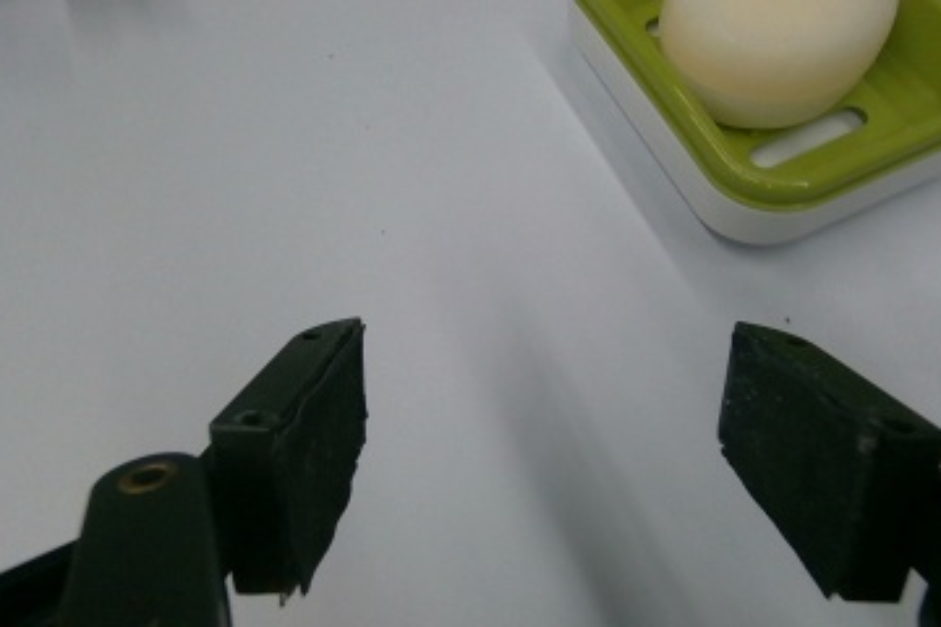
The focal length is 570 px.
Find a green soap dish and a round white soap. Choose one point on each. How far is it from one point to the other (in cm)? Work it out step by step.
Green soap dish: at (772, 184), depth ≈ 15.6 cm
Round white soap: at (772, 58), depth ≈ 16.4 cm
Difference across the image ≈ 3.9 cm
Depth difference = 16.4 − 15.6 = 0.8 cm
Straight-line distance = √(difference across the image² + depth difference²) = √(3.9² + 0.8²) = 4.0 cm
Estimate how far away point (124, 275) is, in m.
0.22
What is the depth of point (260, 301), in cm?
20.7
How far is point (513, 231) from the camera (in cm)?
20.0
